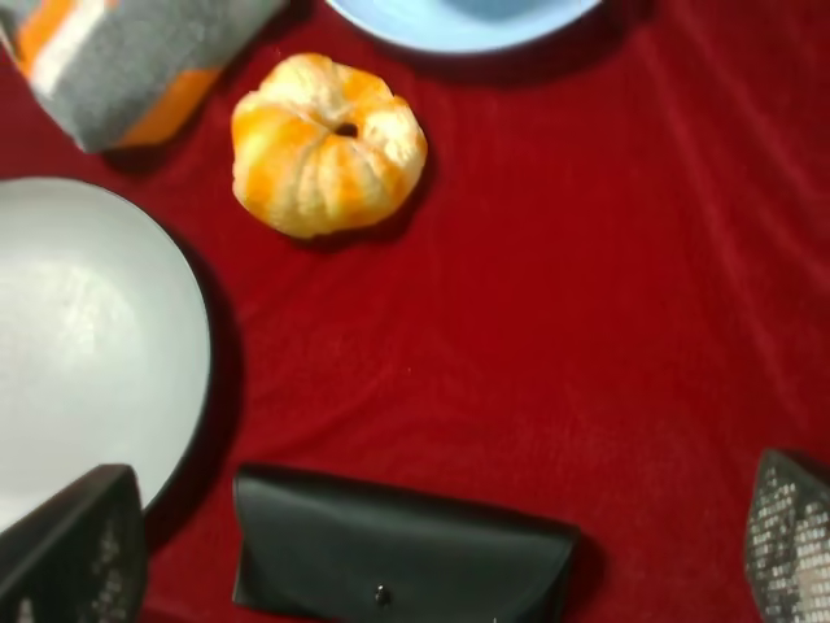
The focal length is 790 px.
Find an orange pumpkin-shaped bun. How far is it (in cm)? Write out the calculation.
Location: (331, 144)
Edges: (261, 220), (385, 81)
Size in pixels = sqrt((385 - 261)**2 + (220 - 81)**2) = 186 px
Real size ~ 11.0 cm
Distance from the camera = focal length * real size / size in pixels = 790 * 11.0 / 186 = 46.7 cm
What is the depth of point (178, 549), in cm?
43.4
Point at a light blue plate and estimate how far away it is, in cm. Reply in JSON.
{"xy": [454, 20], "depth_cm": 46.7}
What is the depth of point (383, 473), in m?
0.430
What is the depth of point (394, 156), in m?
0.433
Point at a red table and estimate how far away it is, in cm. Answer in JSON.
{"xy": [584, 299], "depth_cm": 43.4}
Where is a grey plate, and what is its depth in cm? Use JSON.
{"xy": [78, 352], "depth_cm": 45.8}
